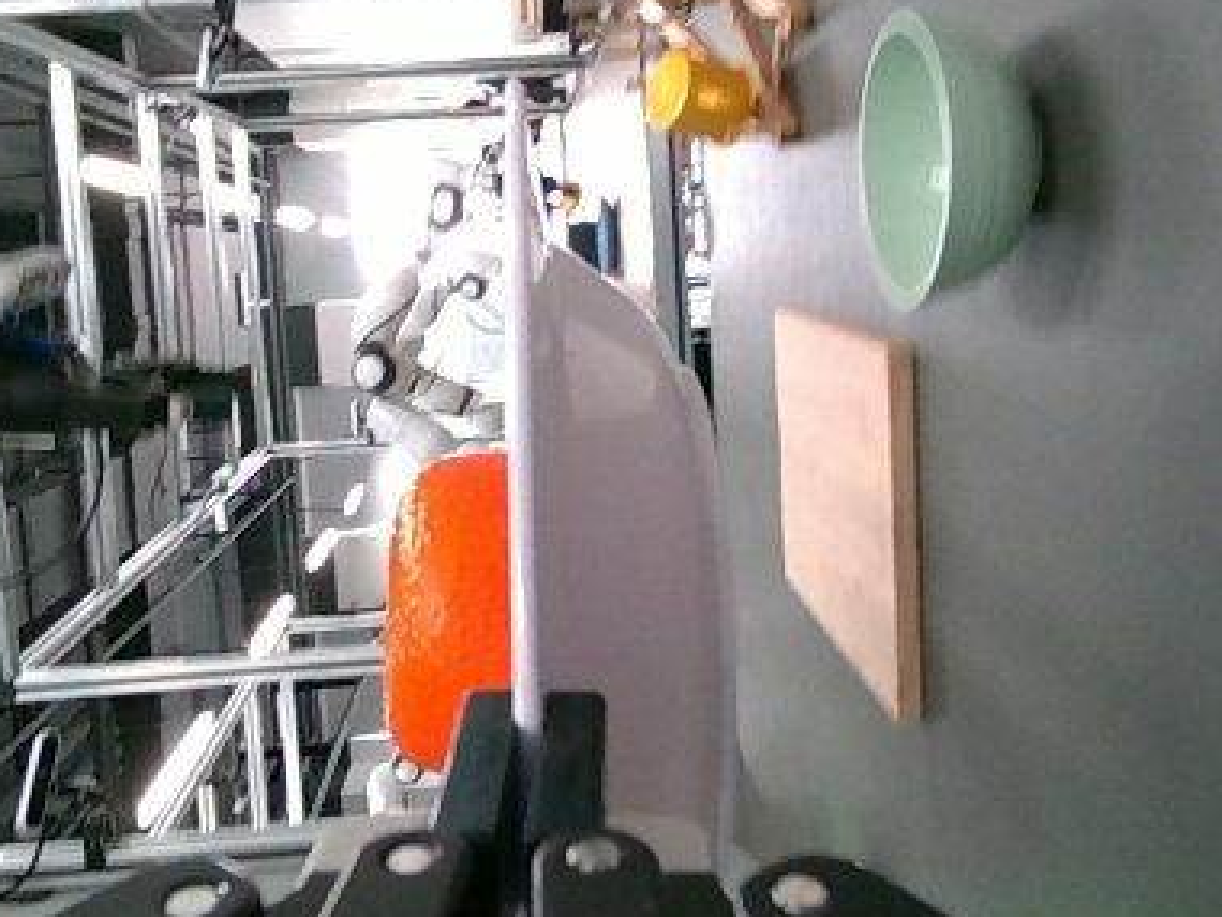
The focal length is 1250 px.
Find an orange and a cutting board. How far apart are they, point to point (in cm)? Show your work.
Orange: at (448, 538), depth: about 23.7 cm
Cutting board: at (844, 384), depth: about 86.9 cm
Offset across the image: about 20.3 cm
Depth offset = 86.9 - 23.7 = 63.2 cm
Straight-line distance = sqrt(offset across the image^2 + depth offset^2) = sqrt(20.3^2 + 63.2^2) = 66.4 cm
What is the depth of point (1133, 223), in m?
0.481
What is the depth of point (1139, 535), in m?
0.490
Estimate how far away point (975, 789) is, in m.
0.692
